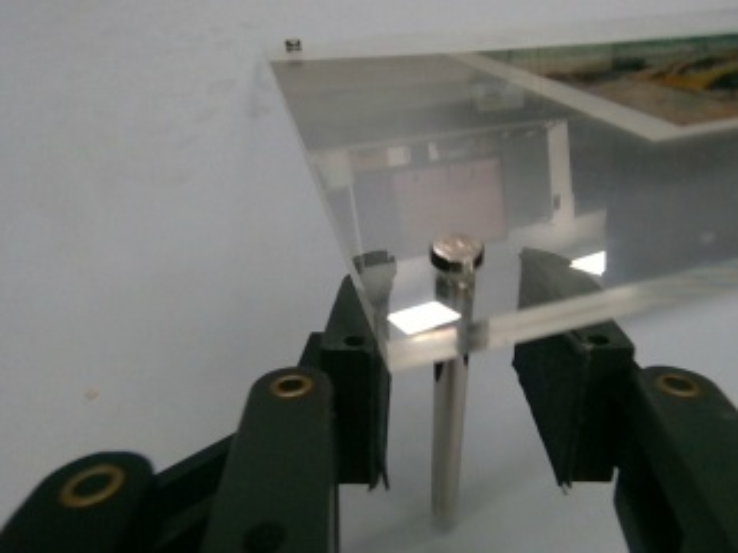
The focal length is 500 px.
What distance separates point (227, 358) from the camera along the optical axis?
0.147 m

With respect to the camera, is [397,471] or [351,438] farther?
[397,471]

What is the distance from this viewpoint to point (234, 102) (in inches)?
9.45

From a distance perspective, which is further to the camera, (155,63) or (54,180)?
(155,63)

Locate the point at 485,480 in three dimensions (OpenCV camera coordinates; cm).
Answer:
(2.9, 5.1, 12.3)

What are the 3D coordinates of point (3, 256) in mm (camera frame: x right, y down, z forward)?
(-123, -7, 176)

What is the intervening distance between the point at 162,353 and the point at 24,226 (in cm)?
8.3

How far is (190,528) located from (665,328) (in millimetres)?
146

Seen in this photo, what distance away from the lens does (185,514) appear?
0.065m

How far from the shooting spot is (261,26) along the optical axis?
0.966ft

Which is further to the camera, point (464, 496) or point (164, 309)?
point (164, 309)

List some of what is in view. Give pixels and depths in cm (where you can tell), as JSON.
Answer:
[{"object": "clear acrylic panel", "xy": [628, 197]}, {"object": "metal post", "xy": [448, 425], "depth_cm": 9.0}]

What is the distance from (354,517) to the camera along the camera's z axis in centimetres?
11.8

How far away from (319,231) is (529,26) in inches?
8.49

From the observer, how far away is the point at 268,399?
0.069 metres

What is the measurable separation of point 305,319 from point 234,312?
2.2 centimetres

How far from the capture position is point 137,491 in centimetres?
5.9

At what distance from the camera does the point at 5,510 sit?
4.78 inches
